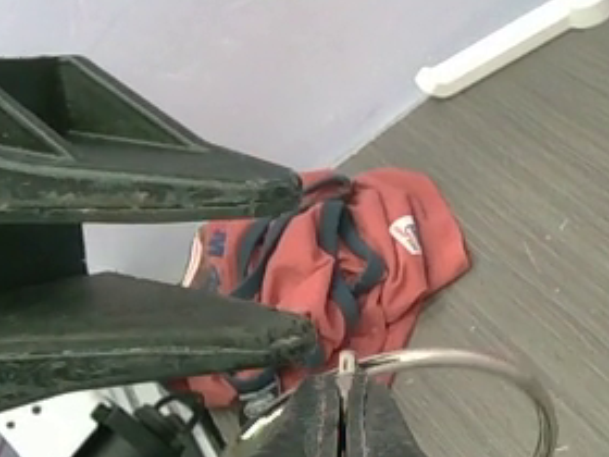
Camera-to-point at x=507, y=70 range? A rough figure will do. Tell me briefly. -> It's about 85 cm away.
What is the depth separation between the point at x=59, y=421 and the point at x=296, y=127, the farther of the two? A rough figure will do. Tell me briefly. -> Depth difference is 35 cm.
Please tell me the depth of the point at x=597, y=303 as seen from the camera. A rough figure will do. Tell me briefly. -> 63 cm, roughly.
